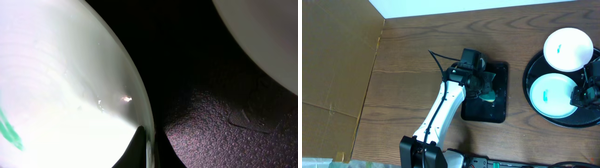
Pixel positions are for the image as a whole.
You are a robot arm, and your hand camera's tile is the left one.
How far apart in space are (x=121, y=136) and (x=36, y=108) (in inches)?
2.66

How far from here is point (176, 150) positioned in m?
0.104

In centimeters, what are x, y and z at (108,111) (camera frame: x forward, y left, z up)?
(10.1, 2.6, -1.8)

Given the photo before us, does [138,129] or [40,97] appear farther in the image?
[40,97]

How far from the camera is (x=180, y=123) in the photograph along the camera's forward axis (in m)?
0.096

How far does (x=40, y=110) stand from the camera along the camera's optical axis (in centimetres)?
11.3

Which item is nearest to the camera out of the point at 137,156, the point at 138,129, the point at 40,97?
the point at 137,156

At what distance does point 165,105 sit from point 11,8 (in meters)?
0.109

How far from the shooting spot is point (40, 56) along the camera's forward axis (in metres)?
0.097

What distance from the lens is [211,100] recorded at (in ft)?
0.285

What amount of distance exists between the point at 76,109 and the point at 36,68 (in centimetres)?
3.8

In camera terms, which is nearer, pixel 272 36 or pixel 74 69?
pixel 272 36

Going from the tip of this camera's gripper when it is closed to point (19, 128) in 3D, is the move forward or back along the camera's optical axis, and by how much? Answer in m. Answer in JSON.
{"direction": "forward", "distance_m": 0.028}

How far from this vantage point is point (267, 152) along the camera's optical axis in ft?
0.299

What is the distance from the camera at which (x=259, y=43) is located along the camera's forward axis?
2.89 inches

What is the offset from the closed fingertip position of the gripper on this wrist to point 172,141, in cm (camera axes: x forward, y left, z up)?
(0.7, -1.7, -0.5)

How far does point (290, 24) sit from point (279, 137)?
62 mm

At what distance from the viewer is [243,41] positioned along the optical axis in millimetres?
74

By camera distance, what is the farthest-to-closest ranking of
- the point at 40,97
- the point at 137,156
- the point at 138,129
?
the point at 40,97
the point at 138,129
the point at 137,156

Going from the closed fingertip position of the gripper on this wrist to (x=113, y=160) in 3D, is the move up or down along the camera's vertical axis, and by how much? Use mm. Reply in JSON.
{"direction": "down", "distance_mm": 24}

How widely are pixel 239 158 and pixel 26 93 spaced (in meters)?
0.154

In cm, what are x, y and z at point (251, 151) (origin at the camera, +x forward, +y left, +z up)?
(9.3, -6.5, -4.2)

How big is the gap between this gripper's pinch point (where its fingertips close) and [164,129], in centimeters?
1.3

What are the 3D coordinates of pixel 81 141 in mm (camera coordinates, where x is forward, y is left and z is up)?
(115, 51, -45)

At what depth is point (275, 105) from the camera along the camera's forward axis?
0.081 m

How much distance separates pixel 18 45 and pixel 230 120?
0.142m
